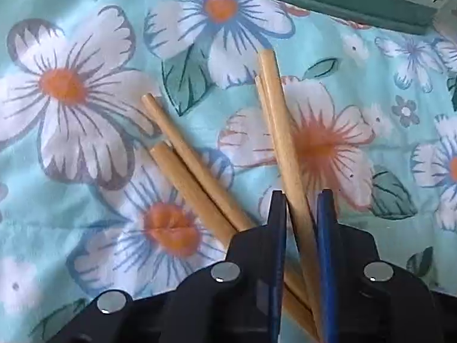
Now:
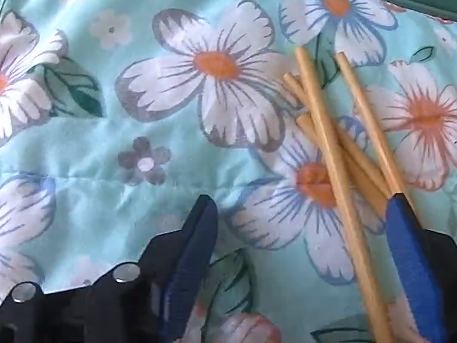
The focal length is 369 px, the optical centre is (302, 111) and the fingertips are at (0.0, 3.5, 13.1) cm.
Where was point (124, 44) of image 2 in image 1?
out of view
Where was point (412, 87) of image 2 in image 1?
[301, 109]
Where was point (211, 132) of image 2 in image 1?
[49, 166]
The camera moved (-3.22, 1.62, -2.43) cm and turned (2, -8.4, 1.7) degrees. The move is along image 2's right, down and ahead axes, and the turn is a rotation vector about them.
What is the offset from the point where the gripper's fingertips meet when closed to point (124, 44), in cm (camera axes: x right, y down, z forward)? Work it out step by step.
Same point in image 1: out of view, so can't triangulate
Depth ≈ 13.5 cm
Right of the camera ≈ -7.2 cm
Down from the camera ≈ -2.7 cm
From the fingertips = (right, down, depth) - fingertips = (-7.2, -2.7, 13.5) - (0.0, 3.5, 13.1) = (-7.2, -6.2, 0.4) cm
Is that point where the fingertips would close? no
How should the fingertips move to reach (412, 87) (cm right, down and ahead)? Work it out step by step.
Same point in image 1: (301, 109)
Lens distortion: small
Corrected for the turn = (301, 109) rotated by (-2, 8.4, -1.7) degrees = (356, 121)
Parallax in x = 356 - 412 = -56 px
Pixels from centre = 356 - 302 = 54 px
Depth = (focal length · move right - pixels from centre · move ahead) / parallax = (369 · (-3.22) - 54 · (-2.43)) / (-56) = (-1188.18 - (-131.22)) / (-56) = -1056.96 / (-56) = 18.9 cm
Right of the camera ≈ 5.8 cm
Down from the camera ≈ -1.3 cm
From the fingertips = (right, down, depth) - fingertips = (5.8, -1.3, 18.9) - (0.0, 3.5, 13.1) = (5.8, -4.8, 5.8) cm
Is that point where the fingertips would close? no
